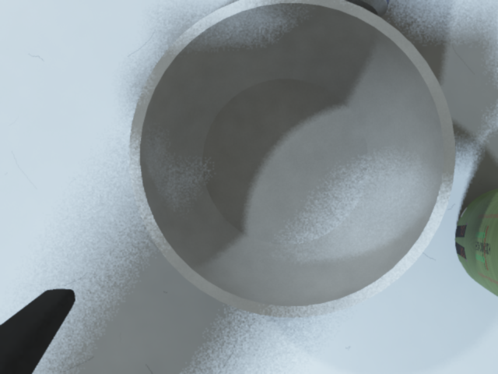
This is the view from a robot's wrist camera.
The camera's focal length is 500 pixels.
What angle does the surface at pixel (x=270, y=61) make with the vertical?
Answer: 36 deg
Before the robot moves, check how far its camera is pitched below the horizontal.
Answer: 88 deg
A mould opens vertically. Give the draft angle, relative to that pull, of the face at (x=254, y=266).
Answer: 31 deg
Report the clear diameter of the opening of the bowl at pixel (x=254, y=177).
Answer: 13.4 centimetres
